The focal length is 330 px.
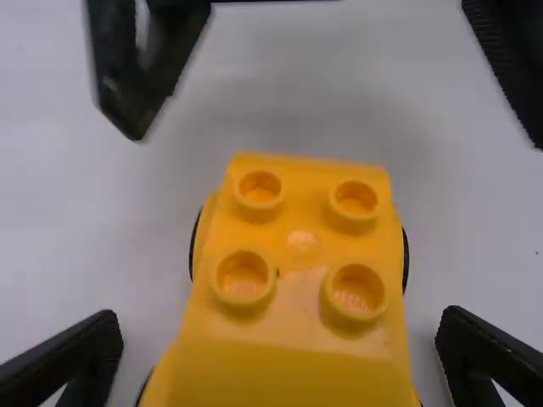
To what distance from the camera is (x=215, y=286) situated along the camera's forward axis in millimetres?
52

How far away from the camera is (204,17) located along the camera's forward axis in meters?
0.107

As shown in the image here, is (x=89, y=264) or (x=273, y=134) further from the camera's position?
(x=273, y=134)

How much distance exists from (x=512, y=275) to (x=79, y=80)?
0.231m

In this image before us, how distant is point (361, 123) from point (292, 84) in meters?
0.049

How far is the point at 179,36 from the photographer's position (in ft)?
0.296

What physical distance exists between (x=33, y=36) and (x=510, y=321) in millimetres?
303

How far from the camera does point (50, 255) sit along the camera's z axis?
11.9 centimetres

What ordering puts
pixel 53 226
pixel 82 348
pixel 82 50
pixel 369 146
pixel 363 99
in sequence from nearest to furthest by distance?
pixel 82 348 → pixel 53 226 → pixel 369 146 → pixel 363 99 → pixel 82 50

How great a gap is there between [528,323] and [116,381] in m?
0.129

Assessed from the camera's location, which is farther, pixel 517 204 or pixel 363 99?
pixel 363 99

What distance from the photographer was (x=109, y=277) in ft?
0.376

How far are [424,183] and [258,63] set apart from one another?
0.123 m

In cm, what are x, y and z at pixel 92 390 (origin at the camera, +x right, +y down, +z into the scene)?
(-4.6, 4.6, 8.2)

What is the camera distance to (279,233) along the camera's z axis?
6.0 centimetres

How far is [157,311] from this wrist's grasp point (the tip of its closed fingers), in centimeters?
4.2

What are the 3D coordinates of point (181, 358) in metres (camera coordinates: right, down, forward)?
(-0.015, 0.023, 0.050)

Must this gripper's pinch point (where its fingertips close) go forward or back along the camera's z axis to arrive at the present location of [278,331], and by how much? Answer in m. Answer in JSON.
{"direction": "back", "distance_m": 0.043}

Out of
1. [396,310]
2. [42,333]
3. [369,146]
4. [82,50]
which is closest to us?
[396,310]

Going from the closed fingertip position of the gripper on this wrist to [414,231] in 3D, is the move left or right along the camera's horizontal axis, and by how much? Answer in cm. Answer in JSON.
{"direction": "right", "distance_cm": 5.2}

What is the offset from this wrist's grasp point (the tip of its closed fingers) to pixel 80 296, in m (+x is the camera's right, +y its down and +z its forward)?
(-0.067, -0.004, 0.015)

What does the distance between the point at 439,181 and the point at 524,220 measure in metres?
0.035

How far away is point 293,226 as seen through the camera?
0.060m

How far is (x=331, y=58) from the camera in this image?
0.207 metres

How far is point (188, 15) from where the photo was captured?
0.097 meters

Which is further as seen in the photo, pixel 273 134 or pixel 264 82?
pixel 264 82

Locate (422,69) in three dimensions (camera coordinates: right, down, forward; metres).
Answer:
(0.088, -0.083, 0.200)
